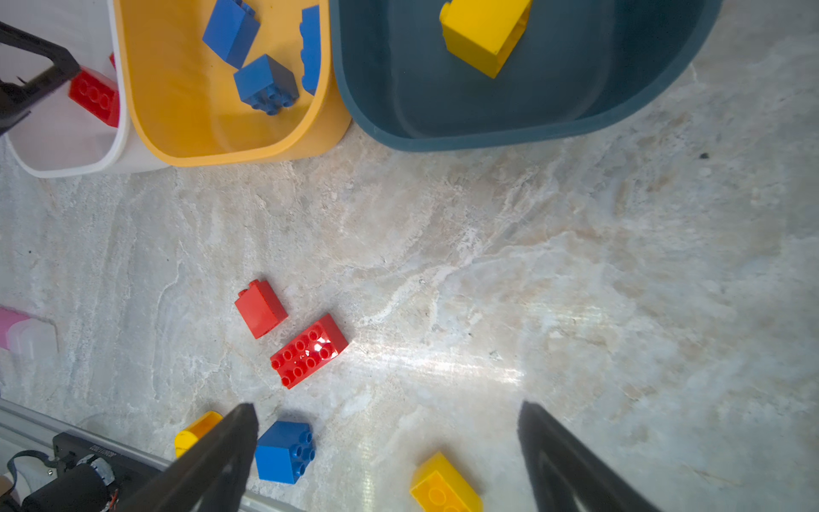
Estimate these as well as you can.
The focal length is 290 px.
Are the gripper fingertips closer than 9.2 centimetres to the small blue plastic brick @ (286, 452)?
no
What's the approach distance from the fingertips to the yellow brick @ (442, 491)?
5.6 centimetres
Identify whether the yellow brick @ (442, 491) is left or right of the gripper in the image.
right
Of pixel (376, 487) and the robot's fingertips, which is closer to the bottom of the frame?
pixel (376, 487)
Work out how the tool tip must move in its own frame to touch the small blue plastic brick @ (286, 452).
8.6 centimetres left / 16.4 centimetres down / 8.8 centimetres forward
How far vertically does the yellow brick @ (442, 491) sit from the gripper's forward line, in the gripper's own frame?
15.9 centimetres down
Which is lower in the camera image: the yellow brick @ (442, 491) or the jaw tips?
the yellow brick @ (442, 491)
